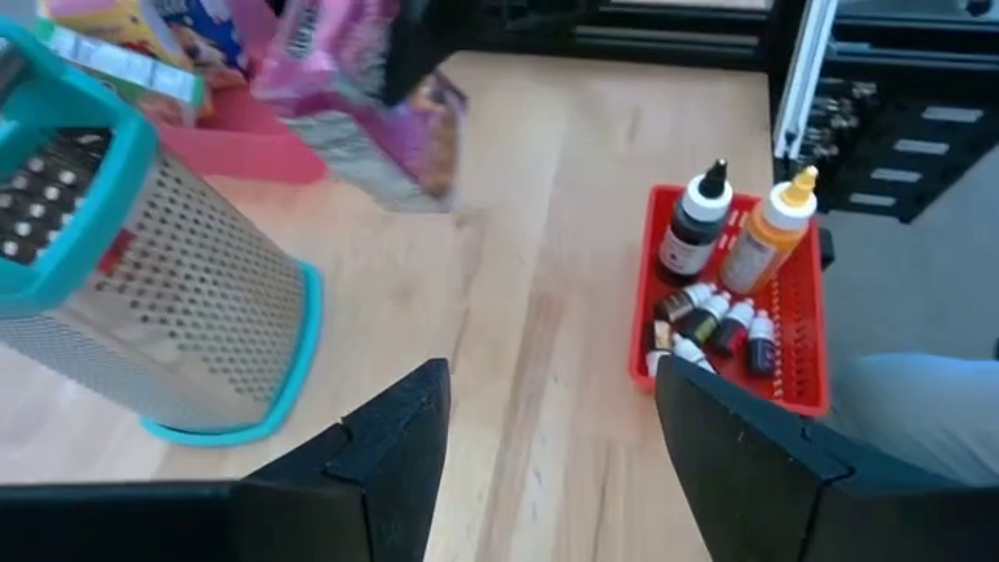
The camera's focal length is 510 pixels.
**Planning a pinch grasp on the dark bottle at (695, 228): how wide is it?**
31 millimeters

**the orange bottle at (775, 228) how wide**
34 millimeters

